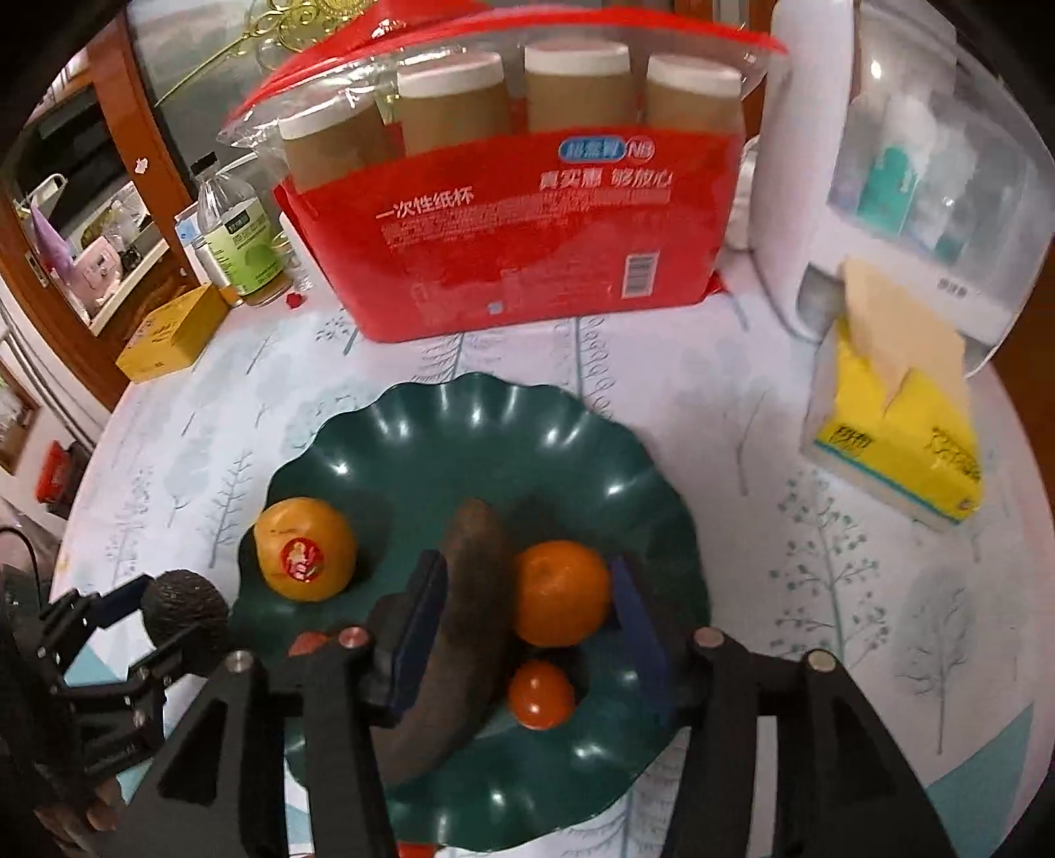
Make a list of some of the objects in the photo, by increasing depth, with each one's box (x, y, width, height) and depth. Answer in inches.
- brown root vegetable: [373, 499, 143, 287]; 5.1 in
- orange fruit: [507, 660, 69, 70]; 5.4 in
- orange fruit: [515, 541, 96, 106]; 5.8 in
- cherry tomato: [287, 632, 43, 24]; 6.0 in
- orange fruit: [254, 498, 103, 104]; 6.2 in
- dark green scalloped plate: [231, 374, 478, 477]; 8.7 in
- clear plastic bottle: [191, 152, 100, 154]; 11.0 in

